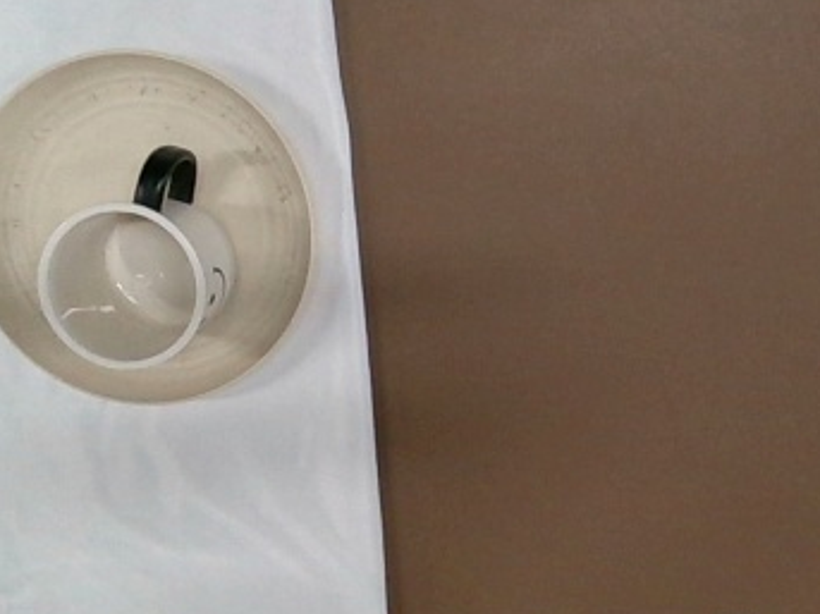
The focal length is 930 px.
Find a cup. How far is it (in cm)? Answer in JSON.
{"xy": [139, 273], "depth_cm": 60.8}
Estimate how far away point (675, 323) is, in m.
0.621
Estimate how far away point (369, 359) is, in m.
0.626
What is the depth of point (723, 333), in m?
0.622
